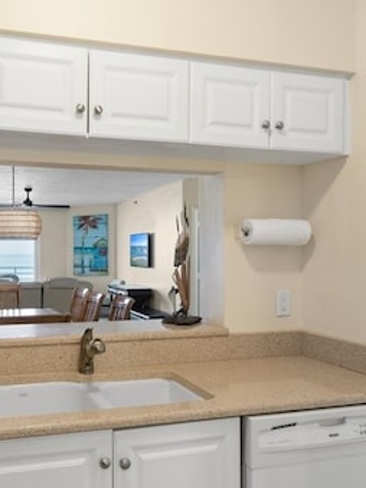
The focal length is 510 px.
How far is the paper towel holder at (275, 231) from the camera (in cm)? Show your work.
Edges: (239, 232), (312, 232)
True size ≈ 30.7 cm
Size in pixels = 312 - 239 = 73 px
Depth = focal length × true size / size in pixels = 510 × 30.7 / 73 = 214.5 cm
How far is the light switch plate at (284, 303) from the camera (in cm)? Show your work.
Edges: (283, 288), (283, 317)
True size ≈ 12.8 cm
Size in pixels = 317 - 288 = 29 px
Depth = focal length × true size / size in pixels = 510 × 12.8 / 29 = 225.1 cm
